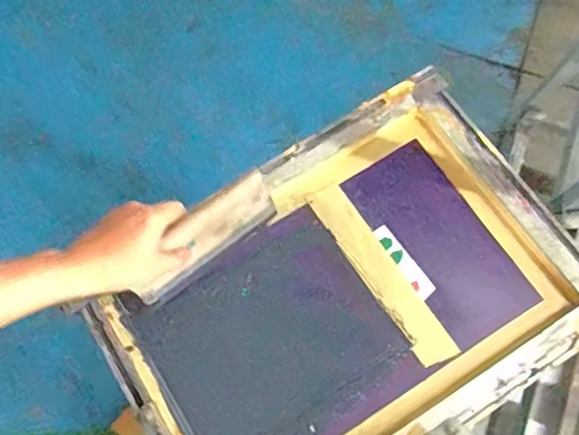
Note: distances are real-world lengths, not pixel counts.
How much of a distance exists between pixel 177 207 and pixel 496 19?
3.625 ft

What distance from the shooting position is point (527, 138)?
1312 millimetres

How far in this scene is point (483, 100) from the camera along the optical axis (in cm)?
145.1

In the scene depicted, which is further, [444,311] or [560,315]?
[444,311]

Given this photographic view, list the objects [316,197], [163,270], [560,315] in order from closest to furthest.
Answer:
[163,270] < [560,315] < [316,197]

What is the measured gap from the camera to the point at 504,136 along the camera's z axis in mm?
1378

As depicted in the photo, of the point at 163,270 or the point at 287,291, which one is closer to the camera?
the point at 163,270

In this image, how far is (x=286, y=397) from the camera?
2.319 feet

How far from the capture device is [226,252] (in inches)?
29.57

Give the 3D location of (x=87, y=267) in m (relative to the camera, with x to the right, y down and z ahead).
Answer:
(-0.179, 0.044, 0.520)

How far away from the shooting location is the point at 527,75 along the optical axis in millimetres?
1449

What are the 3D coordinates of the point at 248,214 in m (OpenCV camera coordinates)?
(-0.045, -0.003, 0.644)

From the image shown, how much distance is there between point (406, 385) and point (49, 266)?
16.69 inches

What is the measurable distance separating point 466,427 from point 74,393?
43.0 cm

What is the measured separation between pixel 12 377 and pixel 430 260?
52.2cm

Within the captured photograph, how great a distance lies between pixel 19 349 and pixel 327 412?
35.1 cm

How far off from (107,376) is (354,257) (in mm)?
326

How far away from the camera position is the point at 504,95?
56.89 inches

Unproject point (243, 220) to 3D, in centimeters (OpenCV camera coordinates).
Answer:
(-5.1, 0.4, 64.7)

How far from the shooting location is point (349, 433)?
2.224 ft

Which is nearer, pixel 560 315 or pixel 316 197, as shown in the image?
pixel 560 315

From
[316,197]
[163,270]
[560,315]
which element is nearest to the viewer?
[163,270]

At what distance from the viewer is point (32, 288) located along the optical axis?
19.25 inches
